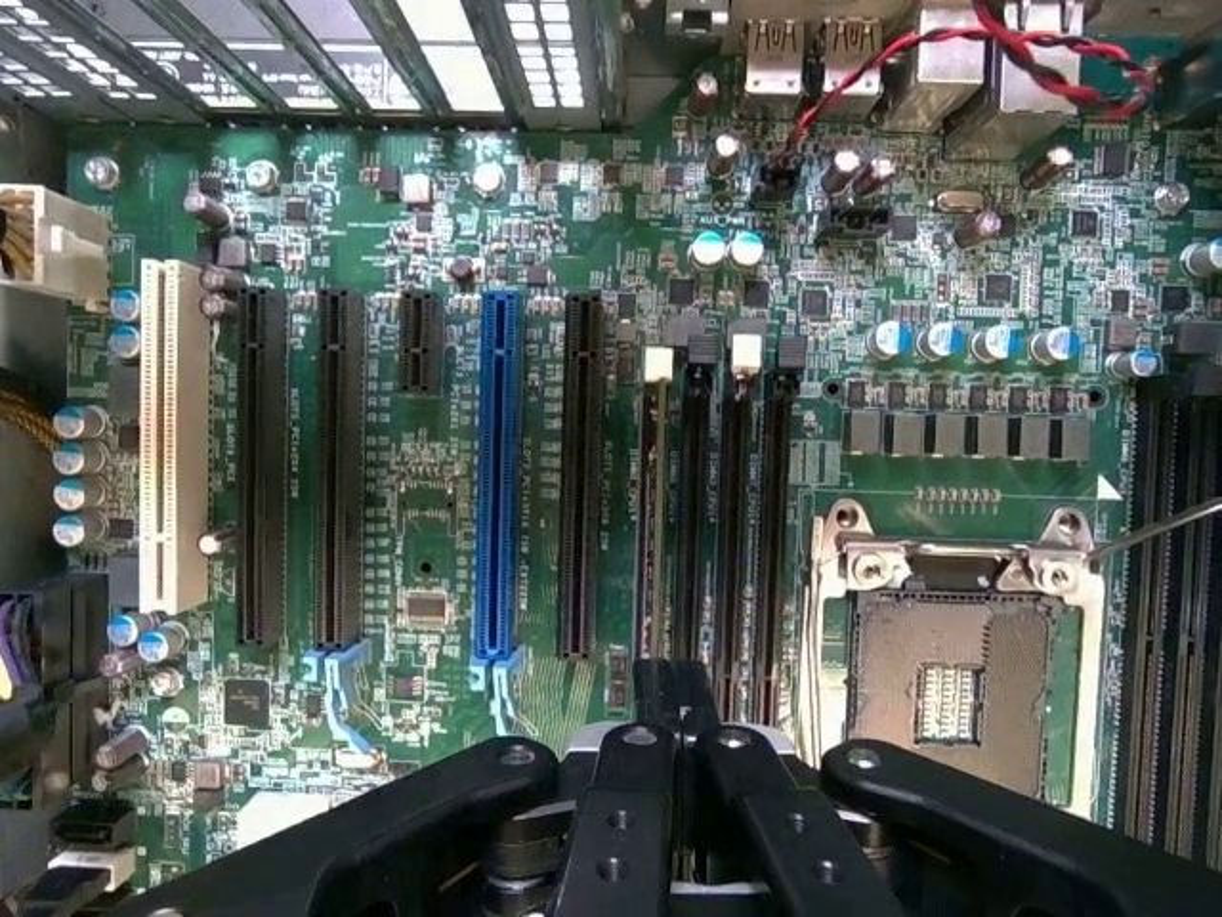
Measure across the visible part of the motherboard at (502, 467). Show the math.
Physical size ≈ 27.3 cm
Edge pixels: (57, 497), (1136, 426)
Size in pixels = √((1136 − 57)² + (497 − 426)²) = 1081 px
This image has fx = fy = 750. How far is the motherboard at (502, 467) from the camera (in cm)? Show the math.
Distance from the camera = focal length × physical size / size in pixels = 750 × 27.3 / 1081 = 18.9 cm
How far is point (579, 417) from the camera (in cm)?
18.5
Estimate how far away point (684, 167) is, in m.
0.189
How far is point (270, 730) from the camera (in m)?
0.198
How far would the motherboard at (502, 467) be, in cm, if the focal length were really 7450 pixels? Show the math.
Distance from the camera = focal length × physical size / size in pixels = 7450 × 27.3 / 1081 = 188.1 cm
